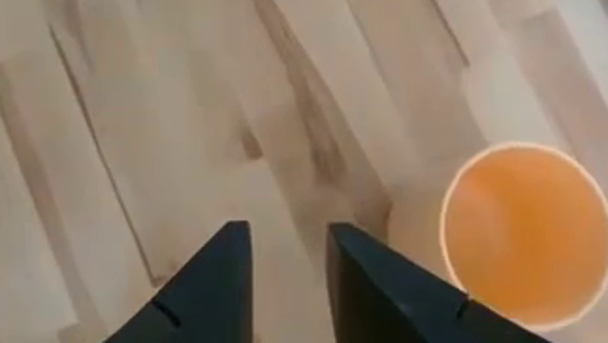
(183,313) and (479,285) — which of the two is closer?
(183,313)

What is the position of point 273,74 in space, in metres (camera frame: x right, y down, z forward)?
(-0.019, -0.059, 0.374)

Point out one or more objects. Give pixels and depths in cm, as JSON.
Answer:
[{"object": "orange mug", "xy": [528, 234], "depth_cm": 35.2}]

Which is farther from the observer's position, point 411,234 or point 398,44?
point 398,44

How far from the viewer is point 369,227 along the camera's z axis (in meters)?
0.37

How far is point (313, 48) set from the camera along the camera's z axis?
0.38 metres

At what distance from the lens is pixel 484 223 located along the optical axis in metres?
0.38

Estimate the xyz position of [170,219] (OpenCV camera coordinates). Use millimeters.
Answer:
(-77, 28, 350)

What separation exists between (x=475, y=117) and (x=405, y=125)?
0.05 metres

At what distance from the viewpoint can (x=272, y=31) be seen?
377 mm

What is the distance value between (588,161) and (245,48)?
8.98 inches

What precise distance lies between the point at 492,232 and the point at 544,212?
0.04 metres

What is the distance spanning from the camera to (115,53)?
1.169 ft

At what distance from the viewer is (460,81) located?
396 mm

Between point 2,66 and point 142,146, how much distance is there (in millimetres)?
95

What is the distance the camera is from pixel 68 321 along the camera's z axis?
33.2 cm

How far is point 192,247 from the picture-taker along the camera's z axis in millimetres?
350

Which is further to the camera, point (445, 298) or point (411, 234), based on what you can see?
point (411, 234)
